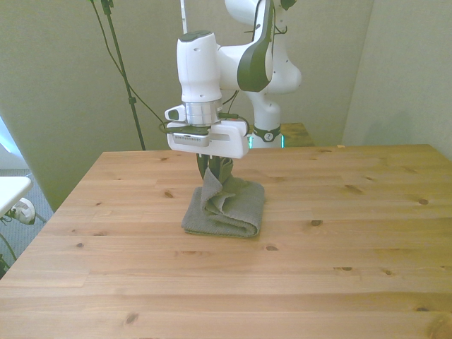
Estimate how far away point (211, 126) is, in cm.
60.3
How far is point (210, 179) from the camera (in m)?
0.68
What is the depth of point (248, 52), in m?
0.57
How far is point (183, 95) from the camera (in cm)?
57.9
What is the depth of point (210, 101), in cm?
57.5
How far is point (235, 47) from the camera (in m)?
0.60
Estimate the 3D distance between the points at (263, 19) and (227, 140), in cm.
28.7
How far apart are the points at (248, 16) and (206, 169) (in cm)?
39.2
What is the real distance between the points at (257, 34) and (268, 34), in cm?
2.3
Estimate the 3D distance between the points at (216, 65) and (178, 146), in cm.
21.4
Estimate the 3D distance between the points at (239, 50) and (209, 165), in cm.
26.3
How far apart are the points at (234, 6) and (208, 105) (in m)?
0.30
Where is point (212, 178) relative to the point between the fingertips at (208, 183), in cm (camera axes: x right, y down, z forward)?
1.1, -1.5, -1.0
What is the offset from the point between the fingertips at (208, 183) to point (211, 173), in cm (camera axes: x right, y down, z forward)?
0.9, -2.7, -2.8
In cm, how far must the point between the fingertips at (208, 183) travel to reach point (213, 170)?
4.3
